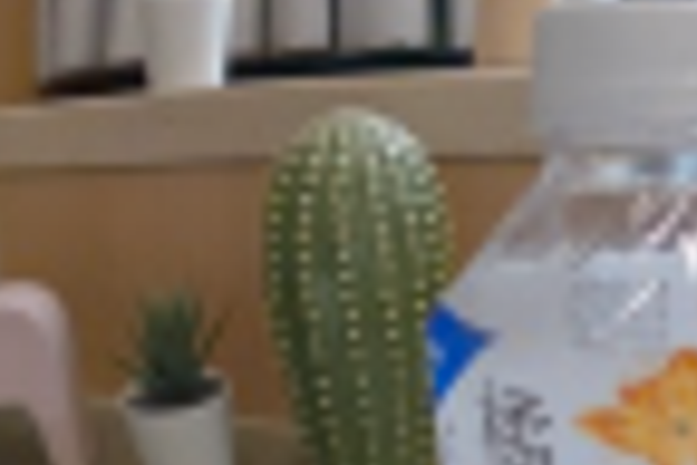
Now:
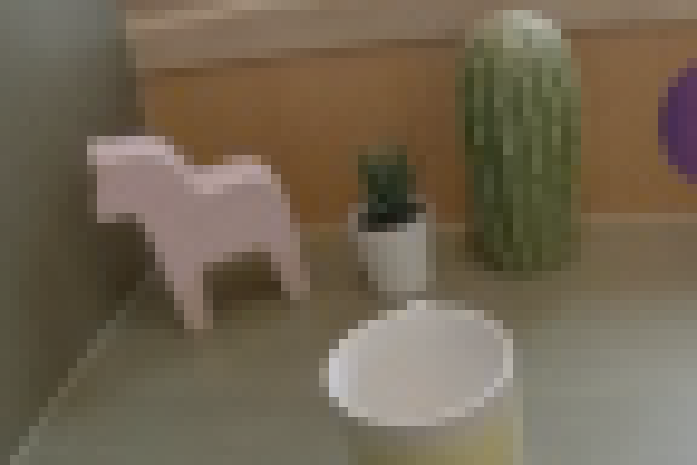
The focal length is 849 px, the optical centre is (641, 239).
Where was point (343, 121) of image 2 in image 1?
[173, 263]
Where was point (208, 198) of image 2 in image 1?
out of view
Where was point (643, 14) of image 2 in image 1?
hidden
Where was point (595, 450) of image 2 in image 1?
out of view
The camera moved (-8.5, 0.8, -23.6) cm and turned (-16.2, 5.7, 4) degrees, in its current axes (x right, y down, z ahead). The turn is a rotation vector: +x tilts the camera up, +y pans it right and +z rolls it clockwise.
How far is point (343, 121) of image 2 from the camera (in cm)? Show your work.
In image 1: (173, 263)
Lens distortion: too large to triangulate
Depth ≈ 64.4 cm
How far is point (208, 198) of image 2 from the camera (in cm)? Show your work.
In image 1: out of view, so can't triangulate
Depth ≈ 53.2 cm
